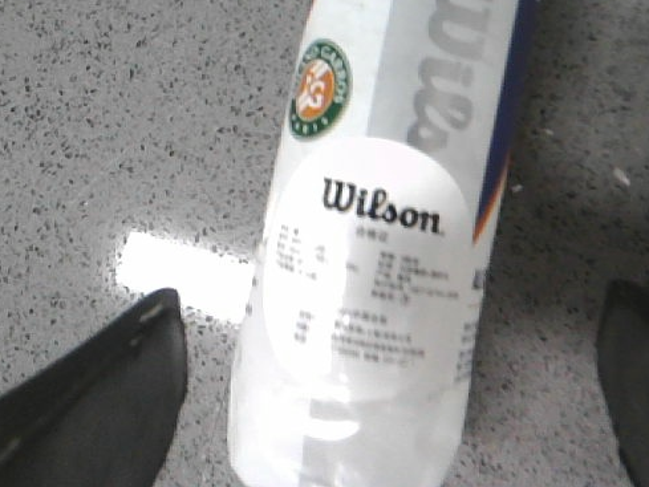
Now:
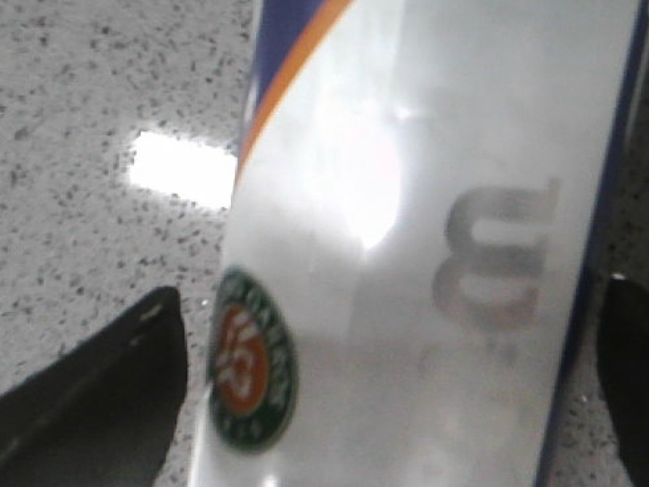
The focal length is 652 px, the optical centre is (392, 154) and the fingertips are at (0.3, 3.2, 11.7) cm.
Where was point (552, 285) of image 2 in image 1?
[494, 37]
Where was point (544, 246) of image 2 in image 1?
[488, 15]
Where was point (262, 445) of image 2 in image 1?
[328, 128]
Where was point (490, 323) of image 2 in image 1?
[461, 50]
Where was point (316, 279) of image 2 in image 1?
[363, 29]
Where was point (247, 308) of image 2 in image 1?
[321, 58]
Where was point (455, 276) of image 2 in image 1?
[440, 21]
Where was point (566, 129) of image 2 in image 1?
out of view
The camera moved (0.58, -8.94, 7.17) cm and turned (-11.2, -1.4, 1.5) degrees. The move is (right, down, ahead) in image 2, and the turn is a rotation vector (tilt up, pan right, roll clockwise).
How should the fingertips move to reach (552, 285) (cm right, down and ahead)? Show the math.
Match in image 1: (494, 37)
Lens distortion: small
With the camera's turn undone = (494, 37) rotated by (11.2, 1.4, -1.5) degrees = (512, -105)
Disparity in y = -105 - 285 = -390 px
Pixels from centre = -105 - 154 = -259 px
Depth = (focal length · move down - pixels from centre · move ahead) / disparity = (652 · (-8.94) - (-259) · 7.17) / (-390) = (-5828.88 - (-1857.03)) / (-390) = -3971.85 / (-390) = 10.2 cm
Right of the camera = (x - centre x) · depth / focal length = (552 - 392) · 10.2 / 652 = 2.5 cm
Down from the camera = (y - centre y) · depth / focal length = (285 - 154) · 10.2 / 652 = 2.0 cm
Offset = (right, down, depth) - fingertips = (2.5, 2.0, 10.2) - (0.3, 3.2, 11.7) = (2.2, -1.2, -1.5) cm
Would closing now pinch that exact spot? maybe
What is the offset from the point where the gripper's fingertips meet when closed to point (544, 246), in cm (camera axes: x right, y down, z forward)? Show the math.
Match in image 1: (488, 15)
Lens distortion: small
With the camera's turn undone = (488, 15) rotated by (11.2, 1.4, -1.5) degrees = (505, -130)
Disparity in y = -130 - 246 = -376 px
Pixels from centre = -130 - 154 = -284 px
Depth = (focal length · move down - pixels from centre · move ahead) / disparity = (652 · (-8.94) - (-284) · 7.17) / (-376) = (-5828.88 - (-2036.28)) / (-376) = -3792.6 / (-376) = 10.1 cm
Right of the camera = (x - centre x) · depth / focal length = (544 - 392) · 10.1 / 652 = 2.4 cm
Down from the camera = (y - centre y) · depth / focal length = (246 - 154) · 10.1 / 652 = 1.4 cm
Offset = (right, down, depth) - fingertips = (2.4, 1.4, 10.1) - (0.3, 3.2, 11.7) = (2.1, -1.8, -1.6) cm
Would closing now pinch that exact spot? no
